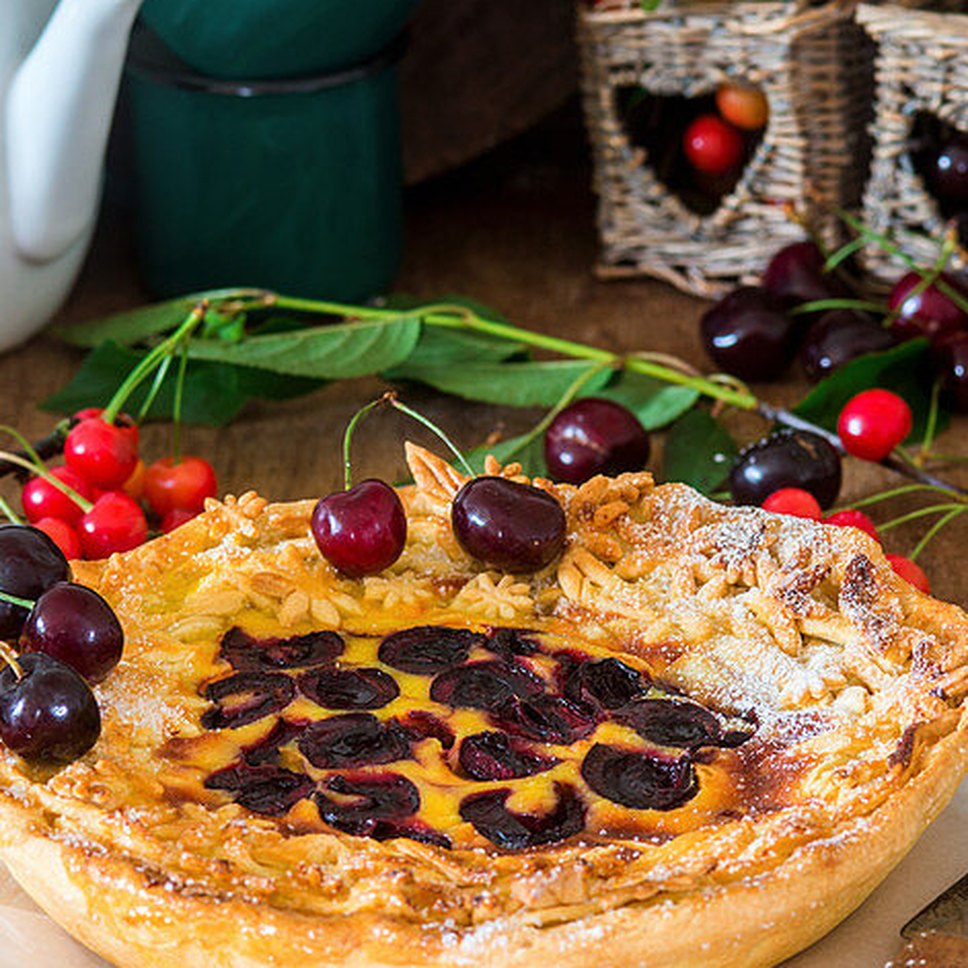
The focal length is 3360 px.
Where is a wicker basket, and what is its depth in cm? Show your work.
Location: (782, 155)
Opposite edges: (601, 270), (841, 1)
Size in pixels = √((841 − 601)² + (270 − 1)²) = 361 px
True size ≈ 11.0 cm
Distance = focal length × true size ÷ size in pixels = 3360 × 11.0 ÷ 361 = 102.4 cm
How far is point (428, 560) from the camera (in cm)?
79.6
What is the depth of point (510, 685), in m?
0.744
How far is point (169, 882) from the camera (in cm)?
67.0
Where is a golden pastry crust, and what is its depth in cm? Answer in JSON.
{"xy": [453, 892], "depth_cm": 67.3}
